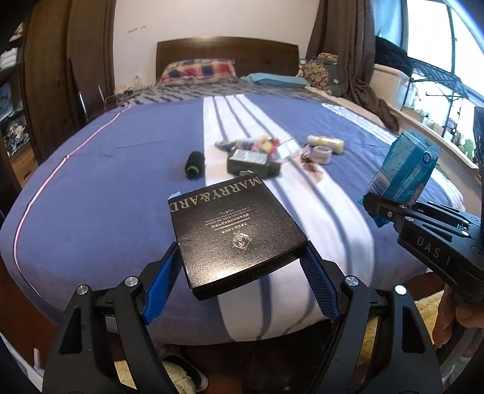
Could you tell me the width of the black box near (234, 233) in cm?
6.8 cm
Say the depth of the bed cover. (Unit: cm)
19.5 cm
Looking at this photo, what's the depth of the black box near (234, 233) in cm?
10.5 cm
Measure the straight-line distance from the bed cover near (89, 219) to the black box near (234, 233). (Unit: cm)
22.9 cm
